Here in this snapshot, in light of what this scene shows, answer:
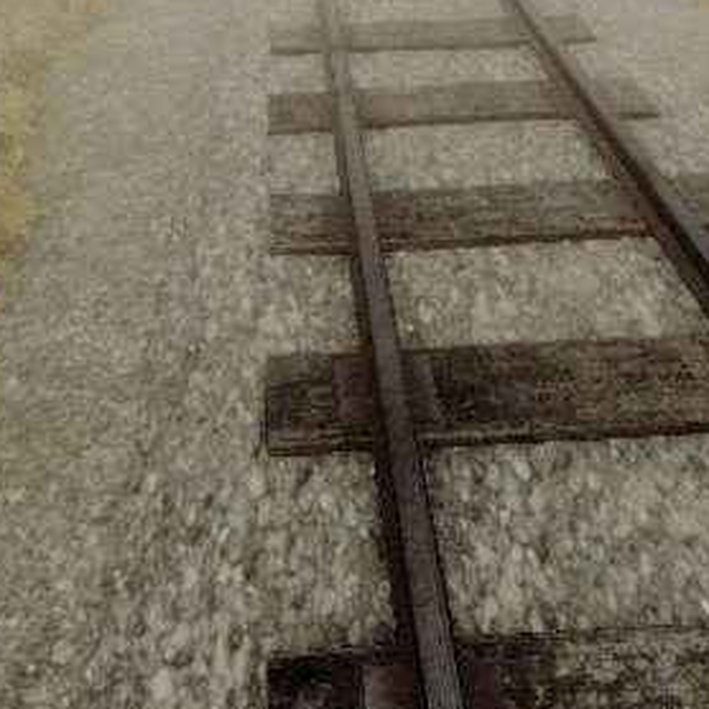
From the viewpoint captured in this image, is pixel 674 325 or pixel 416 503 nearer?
pixel 416 503

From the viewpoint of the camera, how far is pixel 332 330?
369 centimetres

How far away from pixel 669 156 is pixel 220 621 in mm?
3598

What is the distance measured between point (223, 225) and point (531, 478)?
2.08 metres

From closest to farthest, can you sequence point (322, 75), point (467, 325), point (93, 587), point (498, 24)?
point (93, 587), point (467, 325), point (322, 75), point (498, 24)

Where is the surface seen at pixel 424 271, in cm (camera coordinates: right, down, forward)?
(34, -42, 398)

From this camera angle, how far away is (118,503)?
3251mm

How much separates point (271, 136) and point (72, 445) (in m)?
2.35

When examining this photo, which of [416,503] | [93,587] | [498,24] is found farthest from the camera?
[498,24]

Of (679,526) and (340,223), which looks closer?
(679,526)

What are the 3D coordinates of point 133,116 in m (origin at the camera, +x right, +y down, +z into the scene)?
(-1.54, -1.66, 5.43)

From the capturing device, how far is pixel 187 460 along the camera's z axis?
324 cm

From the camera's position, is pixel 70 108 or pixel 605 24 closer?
pixel 70 108

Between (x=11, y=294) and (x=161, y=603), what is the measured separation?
2.03 meters

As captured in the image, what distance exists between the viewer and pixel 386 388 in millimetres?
3134

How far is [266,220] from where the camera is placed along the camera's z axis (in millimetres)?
4289

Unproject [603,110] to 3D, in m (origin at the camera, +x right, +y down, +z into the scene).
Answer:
(1.47, -1.45, 4.68)

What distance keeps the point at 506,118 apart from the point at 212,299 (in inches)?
93.1

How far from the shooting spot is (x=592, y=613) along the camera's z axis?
2803 millimetres

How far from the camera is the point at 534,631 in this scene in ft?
9.06

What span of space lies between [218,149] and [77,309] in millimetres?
1451

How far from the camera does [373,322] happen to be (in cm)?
339

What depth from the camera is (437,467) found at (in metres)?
3.18
